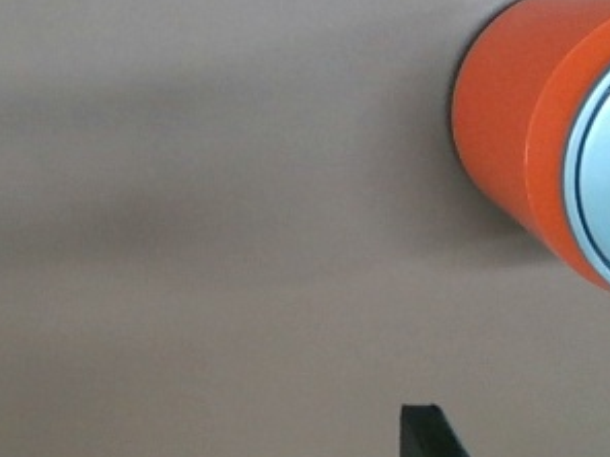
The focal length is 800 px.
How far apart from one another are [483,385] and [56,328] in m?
0.353

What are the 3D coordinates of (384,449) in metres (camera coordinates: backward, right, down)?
(-0.704, 0.064, 0.183)

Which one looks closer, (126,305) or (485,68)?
(485,68)

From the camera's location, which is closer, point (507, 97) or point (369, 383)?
point (507, 97)

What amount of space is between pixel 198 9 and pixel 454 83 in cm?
20.1

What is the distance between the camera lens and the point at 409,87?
608mm

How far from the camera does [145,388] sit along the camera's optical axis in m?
0.674

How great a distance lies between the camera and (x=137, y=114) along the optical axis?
23.69 inches

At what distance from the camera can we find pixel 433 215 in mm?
642

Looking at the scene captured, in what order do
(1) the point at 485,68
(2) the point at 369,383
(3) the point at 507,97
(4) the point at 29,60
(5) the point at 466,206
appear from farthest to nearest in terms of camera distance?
(2) the point at 369,383 → (5) the point at 466,206 → (4) the point at 29,60 → (1) the point at 485,68 → (3) the point at 507,97

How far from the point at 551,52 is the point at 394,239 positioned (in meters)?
0.223

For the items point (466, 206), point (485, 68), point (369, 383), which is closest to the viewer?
point (485, 68)

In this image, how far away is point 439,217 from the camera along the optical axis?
64.2 cm

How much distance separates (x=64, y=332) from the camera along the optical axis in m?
0.654

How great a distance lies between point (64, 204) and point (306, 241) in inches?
7.62

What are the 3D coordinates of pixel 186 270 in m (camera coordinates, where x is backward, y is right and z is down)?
(-0.644, -0.096, 0.033)

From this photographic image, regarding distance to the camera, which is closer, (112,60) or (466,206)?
(112,60)

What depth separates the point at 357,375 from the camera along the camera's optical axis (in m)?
0.681

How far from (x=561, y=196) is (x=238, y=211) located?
0.272 m

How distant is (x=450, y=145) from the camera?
0.625 m

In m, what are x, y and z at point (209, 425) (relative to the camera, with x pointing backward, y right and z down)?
(-0.688, -0.082, 0.163)

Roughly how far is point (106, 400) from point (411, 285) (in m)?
0.270

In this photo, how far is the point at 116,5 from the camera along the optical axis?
0.575m
